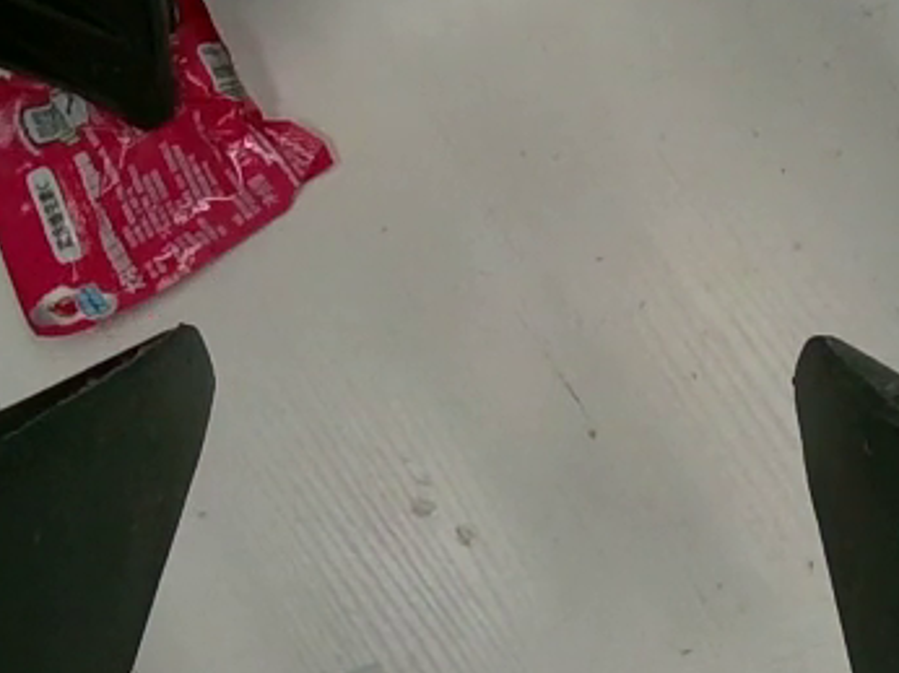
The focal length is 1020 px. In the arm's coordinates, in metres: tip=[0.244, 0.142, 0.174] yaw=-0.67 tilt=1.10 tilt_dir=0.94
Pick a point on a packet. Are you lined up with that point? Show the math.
Packet: pixel (126, 193)
Spot straight below the gripper: (561, 415)
Error right in the picture ~ -0.138 m
Error up in the picture ~ 0.068 m
Picture right, in the arm's axes = (cos(yaw), sin(yaw)) = (cos(-0.67), sin(-0.67)) = (0.784, -0.621)
Picture up, in the arm's axes = (-sin(yaw), cos(yaw)) = (0.621, 0.784)
Move = error right * picture right + error up * picture up = -0.138 * (0.784, -0.621) + 0.068 * (0.621, 0.784) = (-0.066, 0.139) m
Target = tip + move = (0.244, 0.142) + (-0.066, 0.139) = (0.178, 0.281) m
Distance to move = sqrt((-0.066)**2 + 0.139**2) = 0.154 m
Lined up (within 0.02 m)? 0.154 >= 0.02, so no
